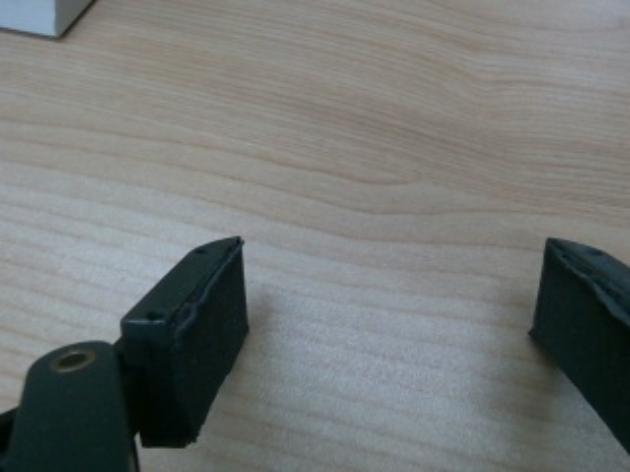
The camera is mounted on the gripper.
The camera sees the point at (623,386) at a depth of 6.0 cm.
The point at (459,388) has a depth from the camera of 9.7 cm.
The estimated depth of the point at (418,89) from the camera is 14.0 cm.
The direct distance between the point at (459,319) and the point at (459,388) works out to 1.7 cm.
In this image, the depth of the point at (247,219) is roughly 12.2 cm.
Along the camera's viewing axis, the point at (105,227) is 12.4 cm out.
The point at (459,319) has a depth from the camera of 10.4 cm.
